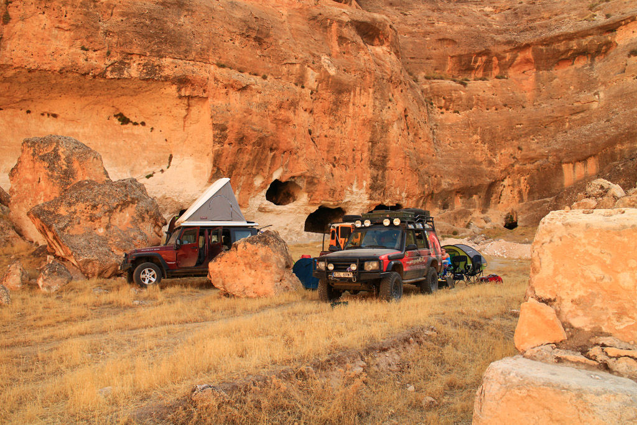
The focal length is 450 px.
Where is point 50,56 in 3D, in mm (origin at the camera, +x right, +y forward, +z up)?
(-12403, 20656, 7186)

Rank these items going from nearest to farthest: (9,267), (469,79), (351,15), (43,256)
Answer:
(9,267)
(43,256)
(351,15)
(469,79)

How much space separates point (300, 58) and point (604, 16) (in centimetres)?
2661

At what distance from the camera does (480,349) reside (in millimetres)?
5961

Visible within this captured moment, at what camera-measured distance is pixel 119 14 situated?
21.9m

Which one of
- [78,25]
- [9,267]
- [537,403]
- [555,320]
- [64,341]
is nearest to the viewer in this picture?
[537,403]

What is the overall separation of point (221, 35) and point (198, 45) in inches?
64.1

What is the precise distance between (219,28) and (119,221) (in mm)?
13971

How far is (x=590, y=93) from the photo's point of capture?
112ft

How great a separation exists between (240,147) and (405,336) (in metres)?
19.4

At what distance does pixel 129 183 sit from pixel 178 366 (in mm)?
12115

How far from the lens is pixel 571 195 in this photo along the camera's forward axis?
28016 mm

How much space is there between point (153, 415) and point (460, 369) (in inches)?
139

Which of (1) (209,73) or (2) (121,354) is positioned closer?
(2) (121,354)

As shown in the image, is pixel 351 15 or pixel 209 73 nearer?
pixel 209 73

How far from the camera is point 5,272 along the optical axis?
471 inches

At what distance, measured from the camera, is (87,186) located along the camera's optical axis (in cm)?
1476

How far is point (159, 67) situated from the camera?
2220 cm

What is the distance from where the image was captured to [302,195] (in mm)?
27344

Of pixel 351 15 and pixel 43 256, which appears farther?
pixel 351 15

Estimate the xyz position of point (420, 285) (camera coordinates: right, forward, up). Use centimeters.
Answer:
(247, 1087, -178)

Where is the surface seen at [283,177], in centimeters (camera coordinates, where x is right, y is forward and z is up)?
(-206, 2622, 208)

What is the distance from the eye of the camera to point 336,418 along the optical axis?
4164mm
